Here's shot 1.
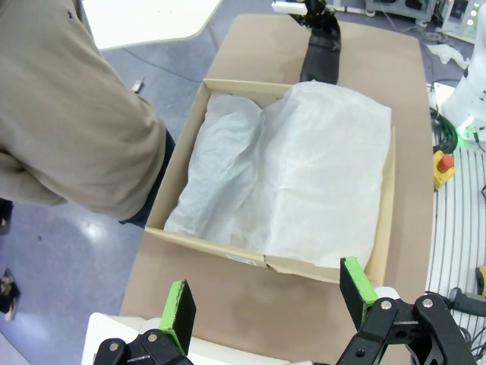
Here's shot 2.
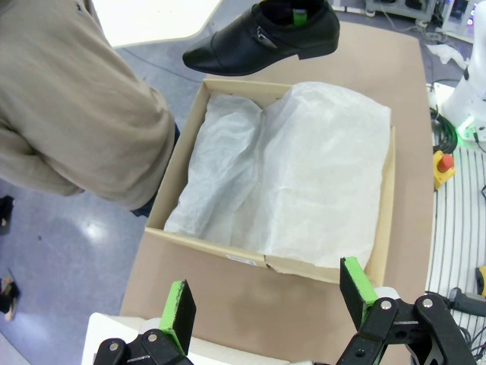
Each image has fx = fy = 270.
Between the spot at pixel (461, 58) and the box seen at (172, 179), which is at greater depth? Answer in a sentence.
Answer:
Comparing the box seen at (172, 179) and the spot at pixel (461, 58), the more distant object is the spot at pixel (461, 58).
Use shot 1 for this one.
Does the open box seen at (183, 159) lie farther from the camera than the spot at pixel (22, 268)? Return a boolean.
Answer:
False
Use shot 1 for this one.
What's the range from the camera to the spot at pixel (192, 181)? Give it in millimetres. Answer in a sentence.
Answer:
The camera sees the spot at pixel (192, 181) at a depth of 461 millimeters.
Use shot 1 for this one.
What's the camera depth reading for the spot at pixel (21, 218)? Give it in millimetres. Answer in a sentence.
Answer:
From where the picture was taken, the spot at pixel (21, 218) is about 1734 millimeters away.
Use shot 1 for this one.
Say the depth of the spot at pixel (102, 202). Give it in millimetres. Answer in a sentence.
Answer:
The depth at the spot at pixel (102, 202) is 545 millimeters.
